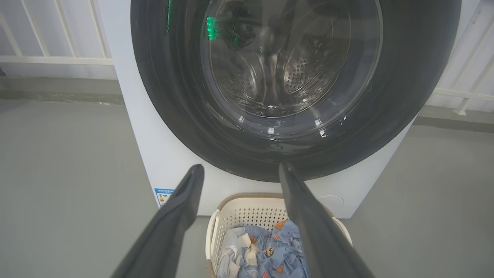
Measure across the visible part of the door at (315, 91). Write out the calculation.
Actual size: about 45.8 cm
Endpoints: (146, 91), (432, 91)
Size in pixels = 432 - 146 = 286 px
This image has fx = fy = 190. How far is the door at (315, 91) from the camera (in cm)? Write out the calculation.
Distance from the camera = focal length * actual size / size in pixels = 190 * 45.8 / 286 = 30.4 cm
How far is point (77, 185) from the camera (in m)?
0.637
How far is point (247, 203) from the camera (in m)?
0.498
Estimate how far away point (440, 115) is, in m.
1.183
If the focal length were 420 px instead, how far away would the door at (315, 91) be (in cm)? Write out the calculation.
Distance from the camera = focal length * actual size / size in pixels = 420 * 45.8 / 286 = 67.3 cm
